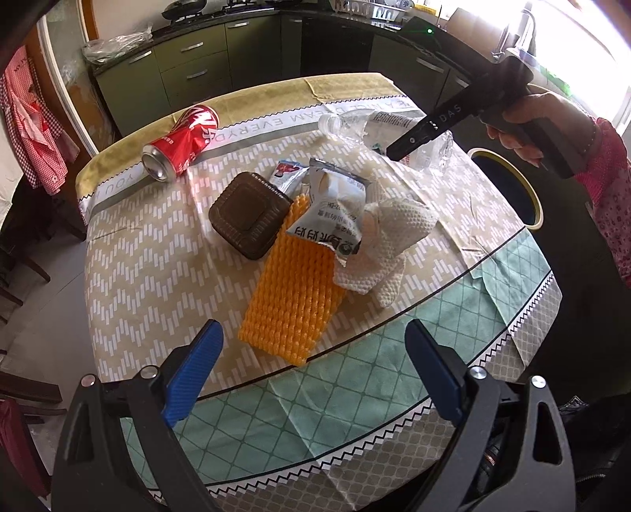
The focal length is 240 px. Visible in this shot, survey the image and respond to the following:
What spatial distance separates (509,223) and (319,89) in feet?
1.260

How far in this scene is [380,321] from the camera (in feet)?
0.657

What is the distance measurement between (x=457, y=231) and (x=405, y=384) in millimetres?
180

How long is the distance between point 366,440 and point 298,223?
18.0 cm

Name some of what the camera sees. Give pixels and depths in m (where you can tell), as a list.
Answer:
- snack wrapper (331, 204): 0.164 m
- orange foam net (291, 292)
- white foam net (386, 244)
- red can (182, 145): 0.231 m
- brown tray (248, 214): 0.196 m
- bottle (350, 126)

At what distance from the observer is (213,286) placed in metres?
0.206

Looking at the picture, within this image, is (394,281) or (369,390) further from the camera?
(394,281)

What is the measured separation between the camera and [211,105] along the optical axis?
0.312 m

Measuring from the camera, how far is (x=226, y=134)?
30.6cm

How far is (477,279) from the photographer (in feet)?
0.727

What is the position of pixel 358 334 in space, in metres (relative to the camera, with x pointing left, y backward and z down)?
(-0.038, -0.195, 0.064)

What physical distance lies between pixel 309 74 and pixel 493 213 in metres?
1.456

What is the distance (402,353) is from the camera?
0.614 feet

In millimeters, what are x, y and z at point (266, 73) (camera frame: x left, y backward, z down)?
(344, -1364, -1337)

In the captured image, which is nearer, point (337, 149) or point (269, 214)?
point (269, 214)

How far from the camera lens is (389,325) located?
199 mm

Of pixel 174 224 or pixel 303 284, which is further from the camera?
pixel 174 224

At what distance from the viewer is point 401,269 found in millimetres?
203
